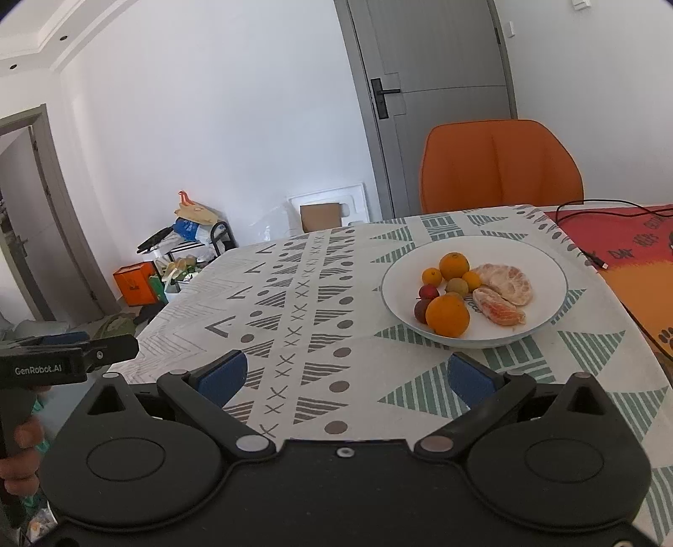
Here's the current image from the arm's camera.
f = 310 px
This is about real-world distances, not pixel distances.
What's the spatial distance between the spot at pixel (591, 333) and the spot at pixel (365, 341)? No need to be exact. The straight-line distance between the spot at pixel (591, 333) and the spot at pixel (365, 341) is 24 centimeters.
Which is farther out, the spot at pixel (365, 341) or the spot at pixel (442, 46)? Ranking the spot at pixel (365, 341) and the spot at pixel (442, 46) by depth, the farther comes out as the spot at pixel (442, 46).
what depth is the spot at pixel (598, 139) at
No need to be exact. From the lens, the spot at pixel (598, 139) is about 76 centimeters away.
Say how far the spot at pixel (549, 195) is from the spot at pixel (372, 401). No need to be exact. The spot at pixel (372, 401) lies at a distance from the spot at pixel (549, 195) of about 76 centimeters.
Depth estimate for the spot at pixel (591, 333), please. No need to be exact. Seen from the camera, the spot at pixel (591, 333) lies at a depth of 24 centimeters.
Which has the lower depth value, the spot at pixel (434, 20) or the spot at pixel (372, 401)? Comparing the spot at pixel (434, 20) with the spot at pixel (372, 401), the nearer to the camera is the spot at pixel (372, 401).
